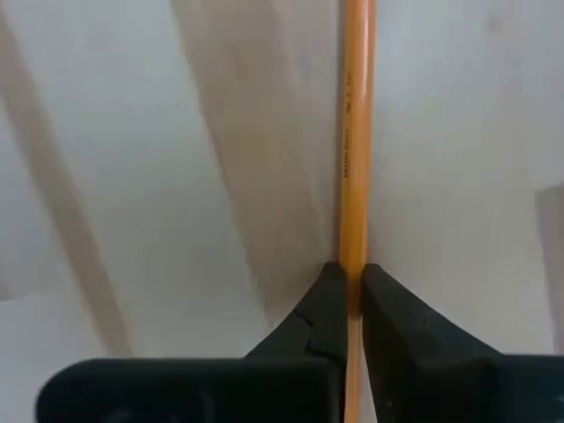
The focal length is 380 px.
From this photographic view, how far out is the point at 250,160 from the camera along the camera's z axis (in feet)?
0.296

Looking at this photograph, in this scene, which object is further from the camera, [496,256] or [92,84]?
[496,256]

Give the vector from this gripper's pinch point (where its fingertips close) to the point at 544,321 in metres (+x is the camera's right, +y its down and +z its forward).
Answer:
(0.062, 0.015, 0.003)

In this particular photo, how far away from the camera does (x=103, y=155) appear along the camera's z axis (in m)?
0.086

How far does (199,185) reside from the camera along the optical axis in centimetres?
9.0

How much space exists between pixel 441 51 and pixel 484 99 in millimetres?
17

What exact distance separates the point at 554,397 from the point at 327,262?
65 millimetres

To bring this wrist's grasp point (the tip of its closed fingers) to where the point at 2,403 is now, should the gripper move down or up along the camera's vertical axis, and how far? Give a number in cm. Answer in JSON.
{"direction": "down", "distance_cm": 2.5}

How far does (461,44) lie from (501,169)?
3.5cm

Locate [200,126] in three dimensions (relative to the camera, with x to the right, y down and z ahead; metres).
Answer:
(-0.018, -0.019, 0.087)

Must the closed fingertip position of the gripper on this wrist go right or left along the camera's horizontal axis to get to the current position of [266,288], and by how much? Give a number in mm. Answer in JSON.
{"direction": "left", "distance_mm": 23}

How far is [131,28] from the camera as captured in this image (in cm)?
8.2

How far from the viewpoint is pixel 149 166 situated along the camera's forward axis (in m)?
0.088

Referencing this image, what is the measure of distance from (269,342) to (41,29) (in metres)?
0.076

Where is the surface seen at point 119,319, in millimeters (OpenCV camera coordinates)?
(-38, 25, 93)

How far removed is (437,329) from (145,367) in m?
0.050

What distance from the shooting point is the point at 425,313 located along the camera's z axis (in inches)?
2.87

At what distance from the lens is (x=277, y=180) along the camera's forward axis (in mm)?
92

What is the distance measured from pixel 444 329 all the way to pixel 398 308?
11mm

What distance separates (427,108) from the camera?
0.094m

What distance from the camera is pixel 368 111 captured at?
0.090 metres

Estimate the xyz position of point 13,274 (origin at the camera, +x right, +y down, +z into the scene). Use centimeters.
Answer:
(-5.8, 1.4, 8.8)

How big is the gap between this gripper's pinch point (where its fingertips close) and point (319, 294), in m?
0.026
